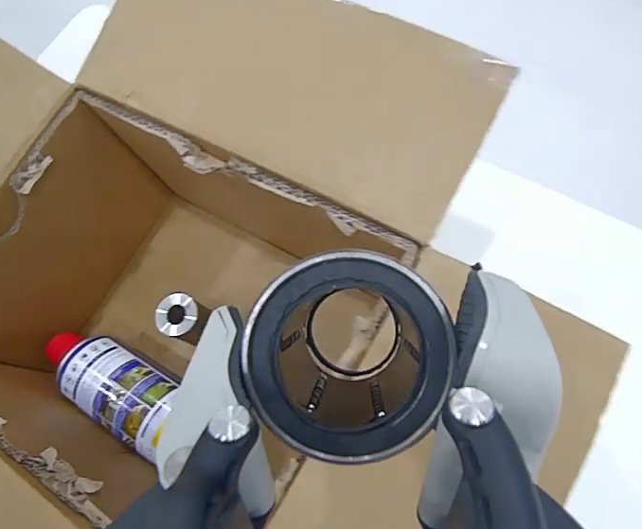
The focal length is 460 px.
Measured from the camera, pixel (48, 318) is 17 inches away.
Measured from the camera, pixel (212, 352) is 4 inches away.
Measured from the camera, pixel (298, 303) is 4 inches away.
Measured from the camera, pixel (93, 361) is 15 inches away.
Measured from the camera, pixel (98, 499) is 11 inches away.
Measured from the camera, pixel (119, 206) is 18 inches away.
